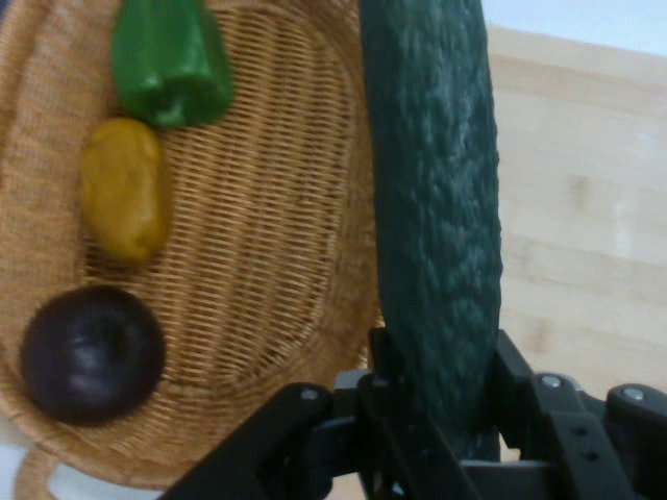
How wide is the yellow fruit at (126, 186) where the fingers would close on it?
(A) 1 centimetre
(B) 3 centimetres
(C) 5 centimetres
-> C
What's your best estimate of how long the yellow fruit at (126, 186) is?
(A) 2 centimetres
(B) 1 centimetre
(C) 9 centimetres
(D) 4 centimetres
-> C
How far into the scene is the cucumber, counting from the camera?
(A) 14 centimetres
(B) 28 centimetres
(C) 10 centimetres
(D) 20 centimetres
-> A
